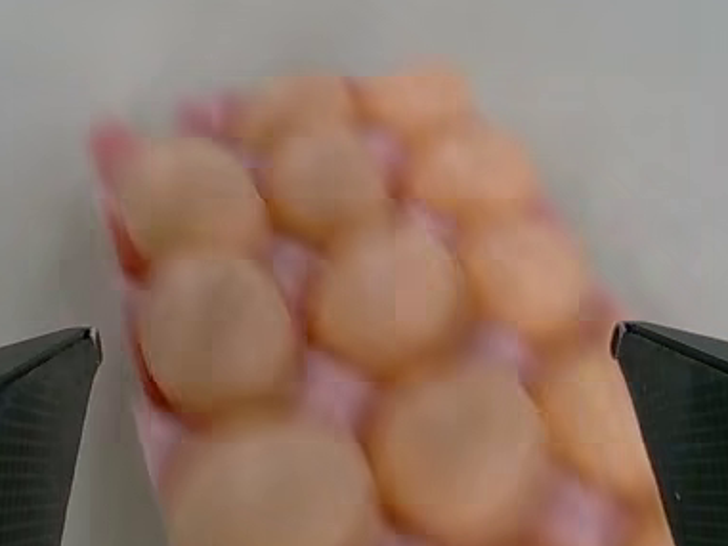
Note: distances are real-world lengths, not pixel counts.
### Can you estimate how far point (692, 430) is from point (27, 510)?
71 millimeters or so.

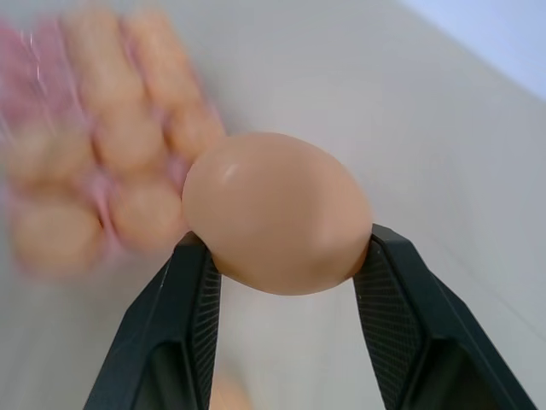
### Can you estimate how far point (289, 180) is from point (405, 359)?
43 millimeters or so.

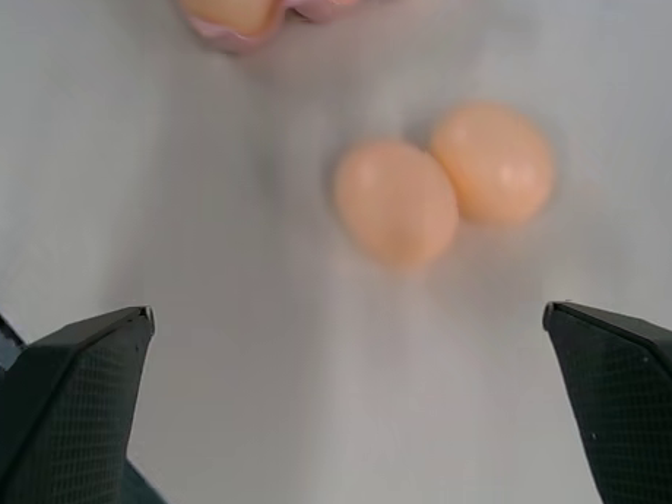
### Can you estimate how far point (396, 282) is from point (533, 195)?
54 millimeters or so.

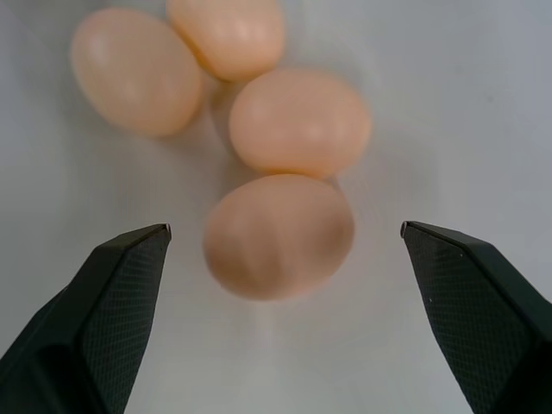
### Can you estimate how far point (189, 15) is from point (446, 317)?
114 millimeters or so.

